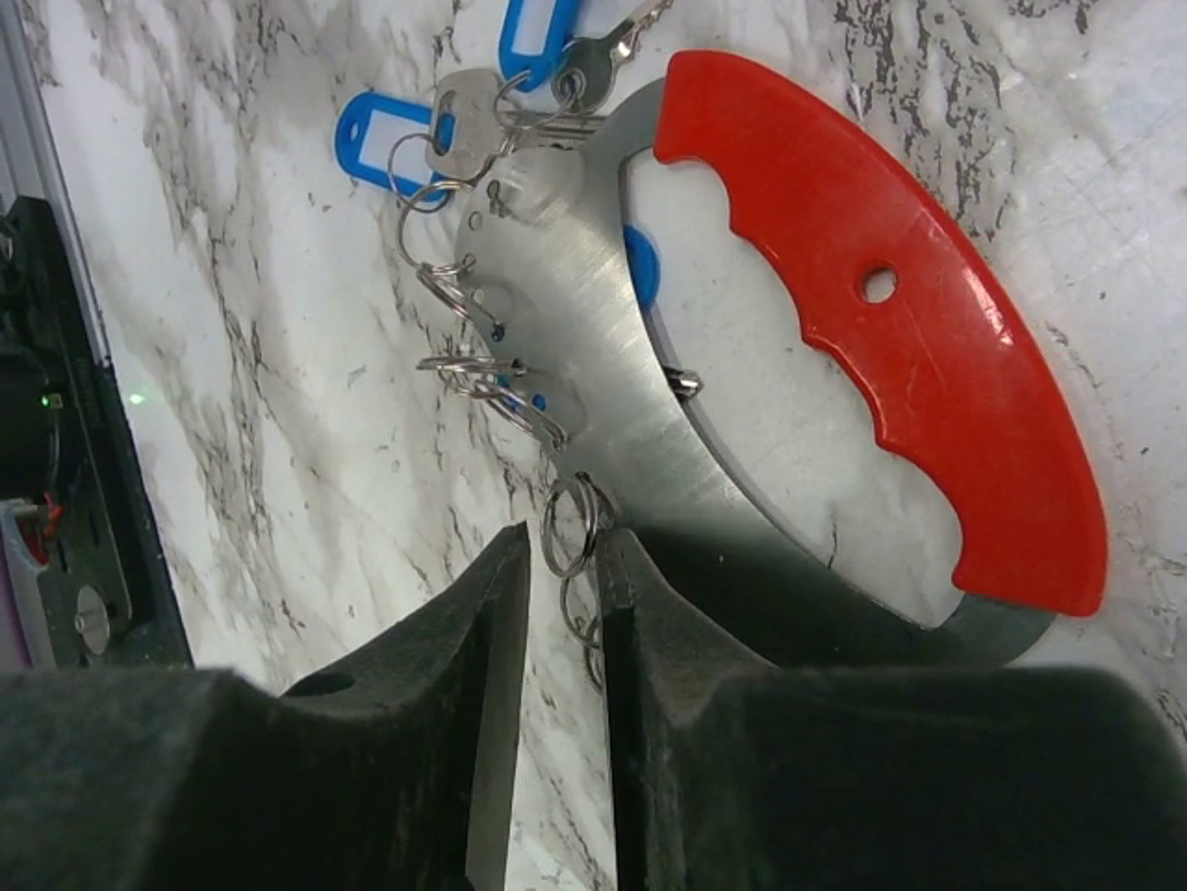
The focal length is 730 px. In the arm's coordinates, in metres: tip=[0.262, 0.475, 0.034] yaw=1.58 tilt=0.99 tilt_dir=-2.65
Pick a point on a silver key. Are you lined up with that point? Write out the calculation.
Silver key: at (583, 82)
Where the gripper would land if it went straight down: (605, 528)
Error right in the picture ≈ -0.002 m
Error up in the picture ≈ 0.095 m
Picture right, in the arm's axes = (cos(yaw), sin(yaw)) = (cos(1.58), sin(1.58)) = (-0.009, 1.000)
Picture up, in the arm's axes = (-sin(yaw), cos(yaw)) = (-1.000, -0.009)
Move = error right × picture right + error up × picture up = -0.002 × (-0.009, 1.000) + 0.095 × (-1.000, -0.009) = (-0.095, -0.003) m
Target = tip + move = (0.262, 0.475) + (-0.095, -0.003) = (0.167, 0.472) m
Length of the move = √((-0.095)² + (-0.003)²) = 0.095 m
Lined up (within 0.02 m)? 0.095 ≥ 0.02, so no
